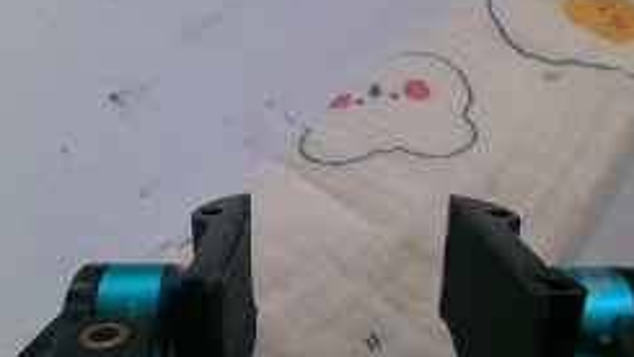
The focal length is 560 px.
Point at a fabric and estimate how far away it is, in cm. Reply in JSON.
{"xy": [503, 115], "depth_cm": 16.1}
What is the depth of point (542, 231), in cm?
12.9
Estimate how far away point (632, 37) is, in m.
0.191
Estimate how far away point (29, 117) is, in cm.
18.6
